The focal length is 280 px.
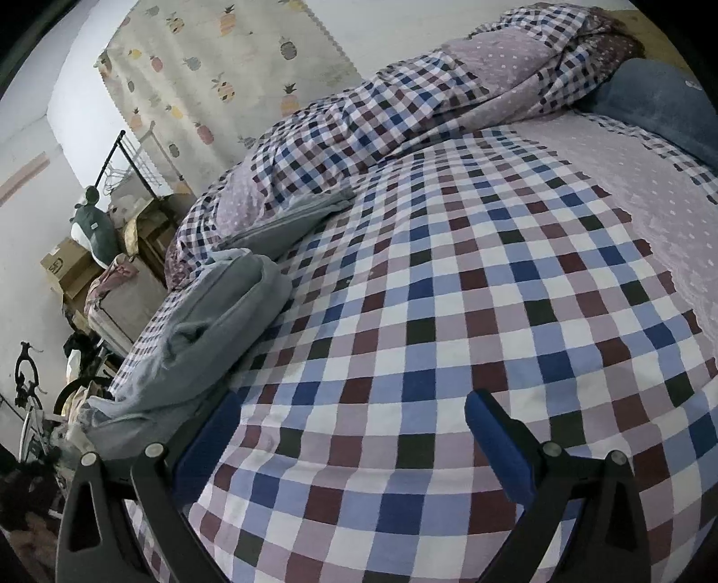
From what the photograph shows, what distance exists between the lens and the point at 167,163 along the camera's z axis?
110.6cm

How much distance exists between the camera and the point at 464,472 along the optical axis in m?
0.131

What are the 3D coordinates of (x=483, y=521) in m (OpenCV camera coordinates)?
(0.064, 0.104, 0.097)

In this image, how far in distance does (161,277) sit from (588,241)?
5.340 ft

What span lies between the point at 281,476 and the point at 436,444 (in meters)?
0.112

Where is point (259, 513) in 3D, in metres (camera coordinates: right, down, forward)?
(-0.067, 0.141, 0.148)

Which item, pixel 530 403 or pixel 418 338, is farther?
pixel 418 338

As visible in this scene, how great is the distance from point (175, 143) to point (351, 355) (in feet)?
5.003

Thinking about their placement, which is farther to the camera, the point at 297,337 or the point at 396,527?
the point at 297,337

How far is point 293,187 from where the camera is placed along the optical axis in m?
0.670

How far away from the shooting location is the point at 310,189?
26.38 inches

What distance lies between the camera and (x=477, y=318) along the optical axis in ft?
0.657

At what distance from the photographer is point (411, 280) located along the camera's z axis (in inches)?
10.38

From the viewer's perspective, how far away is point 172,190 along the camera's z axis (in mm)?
1232

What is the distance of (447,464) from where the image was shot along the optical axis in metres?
0.140

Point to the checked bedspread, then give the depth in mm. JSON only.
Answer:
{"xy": [449, 314], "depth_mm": 214}

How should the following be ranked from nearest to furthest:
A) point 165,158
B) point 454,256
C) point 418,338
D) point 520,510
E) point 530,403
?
point 520,510 → point 530,403 → point 418,338 → point 454,256 → point 165,158

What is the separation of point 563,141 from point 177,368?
0.677 meters
